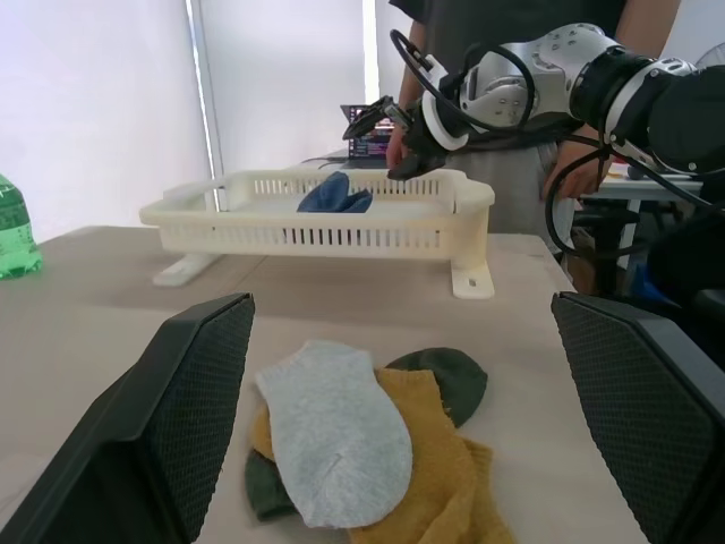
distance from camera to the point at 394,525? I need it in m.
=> 0.208 metres.
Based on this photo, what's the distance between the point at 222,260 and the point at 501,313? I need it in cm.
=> 36.5 centimetres.
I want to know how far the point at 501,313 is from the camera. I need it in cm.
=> 43.2 centimetres.
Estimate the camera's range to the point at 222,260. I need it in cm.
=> 59.6 centimetres.
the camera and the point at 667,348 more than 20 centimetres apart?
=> Nope.
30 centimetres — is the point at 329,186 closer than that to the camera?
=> Nope.
